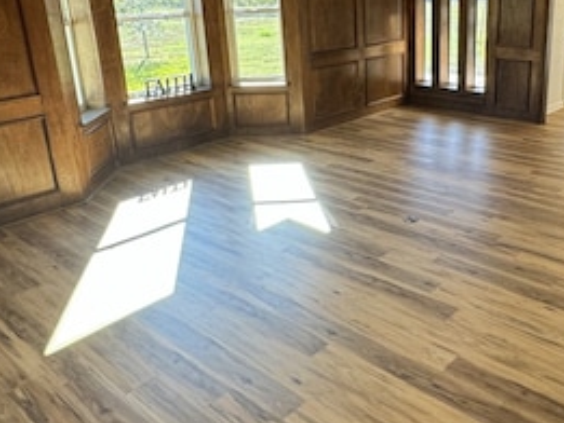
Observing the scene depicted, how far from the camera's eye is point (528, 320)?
2432 millimetres

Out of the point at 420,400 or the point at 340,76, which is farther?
the point at 340,76

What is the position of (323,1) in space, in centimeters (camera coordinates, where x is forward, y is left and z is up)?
(533, -45, 212)

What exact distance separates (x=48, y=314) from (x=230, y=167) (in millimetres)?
2168

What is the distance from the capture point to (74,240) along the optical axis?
12.2 ft

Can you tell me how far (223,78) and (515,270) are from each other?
356cm

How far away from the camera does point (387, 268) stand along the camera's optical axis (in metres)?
2.99

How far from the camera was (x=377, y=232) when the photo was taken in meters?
3.41

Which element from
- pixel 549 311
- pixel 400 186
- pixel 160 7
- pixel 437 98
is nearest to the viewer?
pixel 549 311

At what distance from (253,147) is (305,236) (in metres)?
2.06

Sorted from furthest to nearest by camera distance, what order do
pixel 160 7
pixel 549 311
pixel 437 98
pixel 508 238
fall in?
1. pixel 437 98
2. pixel 160 7
3. pixel 508 238
4. pixel 549 311

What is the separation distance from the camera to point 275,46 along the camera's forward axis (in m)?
5.37

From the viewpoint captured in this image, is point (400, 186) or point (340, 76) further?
point (340, 76)

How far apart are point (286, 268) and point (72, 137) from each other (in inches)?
78.4

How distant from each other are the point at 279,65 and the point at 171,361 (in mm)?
3613

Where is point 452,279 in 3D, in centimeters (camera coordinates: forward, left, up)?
(282, -91, -35)

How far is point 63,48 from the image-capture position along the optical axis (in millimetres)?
4140

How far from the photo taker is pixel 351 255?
3.17 m

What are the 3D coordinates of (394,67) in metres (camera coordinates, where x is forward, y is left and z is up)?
(6.29, -1.38, 1.72)

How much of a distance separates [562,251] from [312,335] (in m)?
1.54

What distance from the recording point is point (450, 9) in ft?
19.1

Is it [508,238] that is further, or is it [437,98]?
[437,98]

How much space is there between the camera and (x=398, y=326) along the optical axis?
252 cm
